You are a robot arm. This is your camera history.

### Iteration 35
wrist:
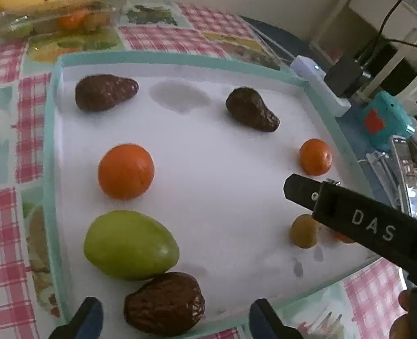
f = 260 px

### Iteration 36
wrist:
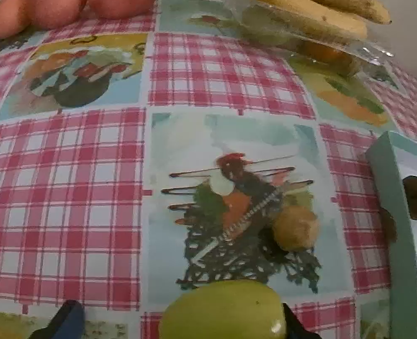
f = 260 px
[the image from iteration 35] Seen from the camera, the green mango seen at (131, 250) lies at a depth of 11.8 cm.
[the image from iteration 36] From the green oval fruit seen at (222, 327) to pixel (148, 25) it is 27.8 cm.
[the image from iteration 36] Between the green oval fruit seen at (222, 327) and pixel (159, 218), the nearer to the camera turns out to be the green oval fruit seen at (222, 327).
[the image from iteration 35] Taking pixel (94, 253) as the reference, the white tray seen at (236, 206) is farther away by 8.2 cm.
